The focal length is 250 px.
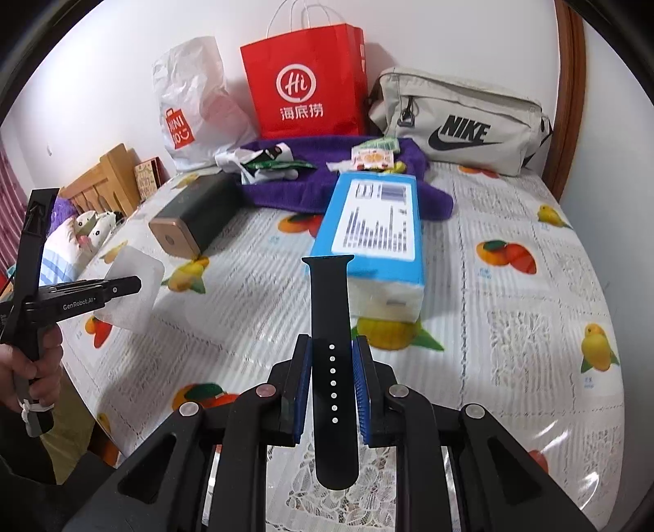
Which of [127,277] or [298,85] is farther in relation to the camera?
[298,85]

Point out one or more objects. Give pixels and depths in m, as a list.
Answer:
- fruit-print tablecloth [511,327]: 0.186 m
- grey Nike pouch [462,123]: 0.341 m
- blue tissue pack [376,229]: 0.203 m
- black watch strap [332,303]: 0.138 m

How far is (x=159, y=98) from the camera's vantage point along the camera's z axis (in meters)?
0.359

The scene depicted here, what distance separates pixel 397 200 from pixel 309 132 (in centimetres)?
34.4

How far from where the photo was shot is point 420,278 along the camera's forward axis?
0.171 metres

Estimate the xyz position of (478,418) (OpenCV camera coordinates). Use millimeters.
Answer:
(46, 44, 61)

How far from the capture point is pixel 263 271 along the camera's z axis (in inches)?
10.55

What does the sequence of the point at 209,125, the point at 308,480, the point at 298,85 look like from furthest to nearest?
the point at 209,125
the point at 298,85
the point at 308,480

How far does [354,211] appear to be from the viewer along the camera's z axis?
0.728 feet

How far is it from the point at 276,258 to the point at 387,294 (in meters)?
0.147

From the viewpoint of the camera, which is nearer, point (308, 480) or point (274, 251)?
point (308, 480)

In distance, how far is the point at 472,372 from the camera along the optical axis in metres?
0.169

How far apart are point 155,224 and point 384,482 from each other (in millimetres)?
369

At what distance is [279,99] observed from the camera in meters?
0.416

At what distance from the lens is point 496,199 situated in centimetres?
32.4

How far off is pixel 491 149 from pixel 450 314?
358mm

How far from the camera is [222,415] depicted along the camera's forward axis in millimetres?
68

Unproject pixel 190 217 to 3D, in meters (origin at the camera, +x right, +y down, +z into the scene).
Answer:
(-0.174, -0.074, 0.268)
